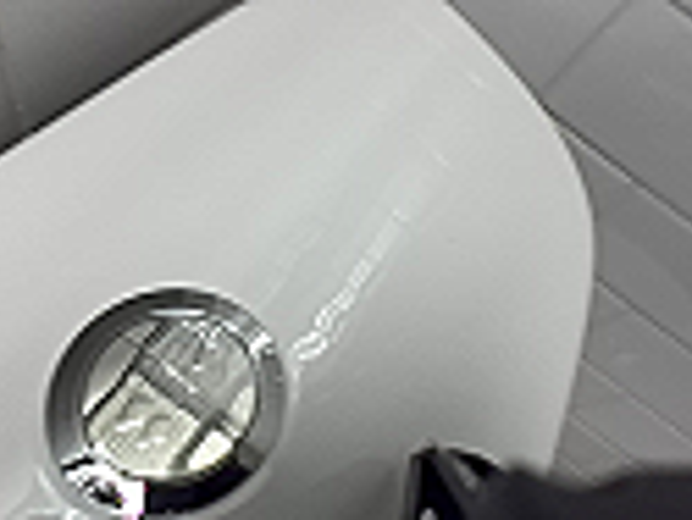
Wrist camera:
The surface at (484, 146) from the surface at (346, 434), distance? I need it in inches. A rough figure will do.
5in
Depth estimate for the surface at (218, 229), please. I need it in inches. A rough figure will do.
6in
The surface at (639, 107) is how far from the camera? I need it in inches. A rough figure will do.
10in
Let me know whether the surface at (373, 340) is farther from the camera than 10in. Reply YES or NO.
NO
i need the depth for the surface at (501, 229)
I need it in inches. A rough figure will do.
8in
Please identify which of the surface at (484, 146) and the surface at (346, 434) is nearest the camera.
the surface at (346, 434)
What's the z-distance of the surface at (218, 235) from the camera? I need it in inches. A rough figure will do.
6in
